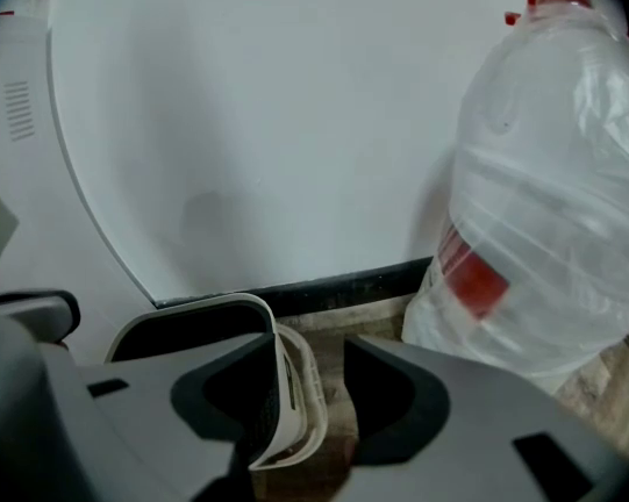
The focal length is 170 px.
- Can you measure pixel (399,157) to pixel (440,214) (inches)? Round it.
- Approximately 5 in.
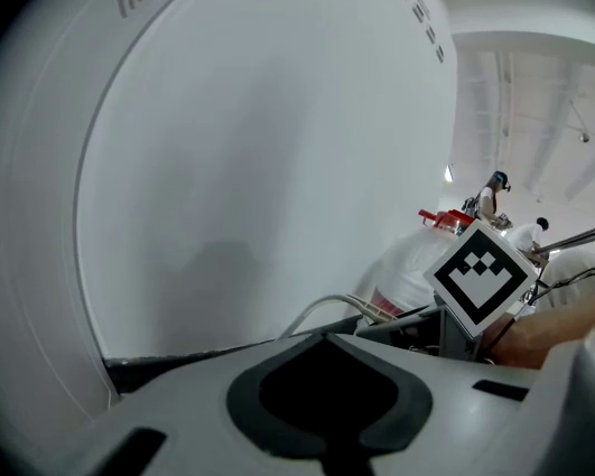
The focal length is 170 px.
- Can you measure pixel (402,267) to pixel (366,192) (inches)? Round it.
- Approximately 8 in.
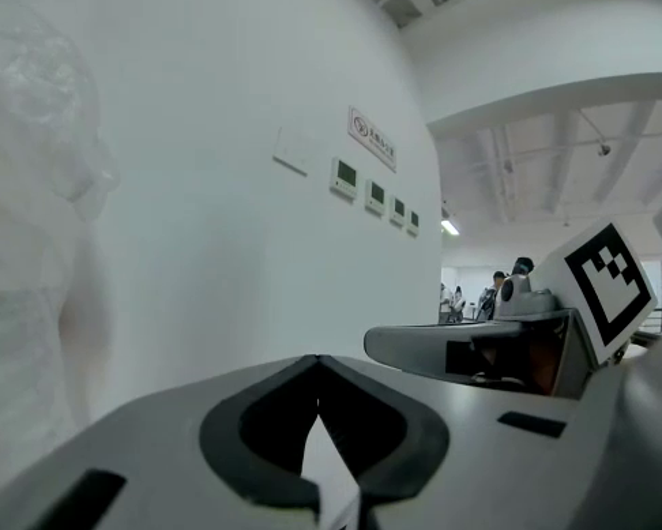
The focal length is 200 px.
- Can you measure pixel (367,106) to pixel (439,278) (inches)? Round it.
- Approximately 34 in.
